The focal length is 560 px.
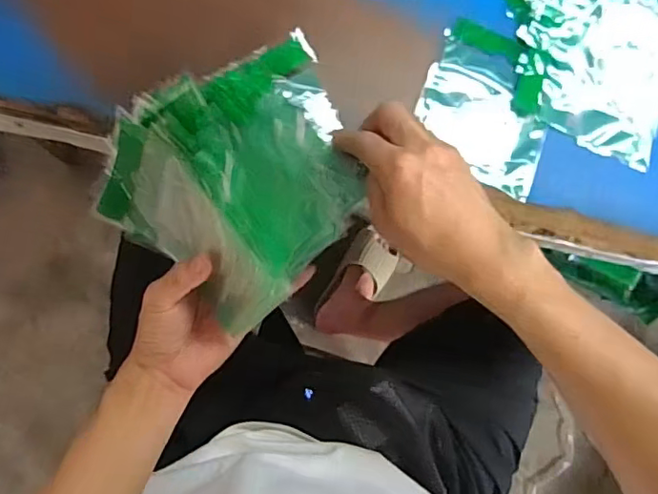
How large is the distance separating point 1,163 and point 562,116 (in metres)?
1.014

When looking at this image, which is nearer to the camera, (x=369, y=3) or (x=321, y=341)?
(x=369, y=3)

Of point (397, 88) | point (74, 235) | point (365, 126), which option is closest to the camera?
point (365, 126)

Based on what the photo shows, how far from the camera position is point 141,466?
0.434m

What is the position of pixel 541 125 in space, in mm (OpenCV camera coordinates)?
(177, -101, 466)

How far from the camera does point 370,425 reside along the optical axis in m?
0.528

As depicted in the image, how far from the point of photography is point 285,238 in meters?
0.382

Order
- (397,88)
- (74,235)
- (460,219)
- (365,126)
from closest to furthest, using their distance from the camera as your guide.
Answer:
(460,219) < (365,126) < (397,88) < (74,235)

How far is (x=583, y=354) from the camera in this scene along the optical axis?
0.345m

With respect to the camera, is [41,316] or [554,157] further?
[41,316]

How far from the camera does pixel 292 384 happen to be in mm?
625

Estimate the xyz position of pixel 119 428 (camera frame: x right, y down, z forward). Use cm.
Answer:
(-16.0, 13.9, 42.7)

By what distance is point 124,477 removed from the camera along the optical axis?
42.6 cm

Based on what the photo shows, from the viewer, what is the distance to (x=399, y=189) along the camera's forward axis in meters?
0.371

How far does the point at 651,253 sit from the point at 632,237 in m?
0.026

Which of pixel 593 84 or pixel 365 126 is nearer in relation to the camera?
pixel 365 126

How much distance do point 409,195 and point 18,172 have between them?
0.954 m

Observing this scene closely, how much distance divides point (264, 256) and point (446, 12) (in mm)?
271

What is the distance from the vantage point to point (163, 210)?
42.0 cm

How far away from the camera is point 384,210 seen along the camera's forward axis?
38.5 centimetres

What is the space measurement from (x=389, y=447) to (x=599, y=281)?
53.1 centimetres

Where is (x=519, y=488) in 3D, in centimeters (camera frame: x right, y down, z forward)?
(39.1, 49.7, 115.1)

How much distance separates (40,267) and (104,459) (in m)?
0.780
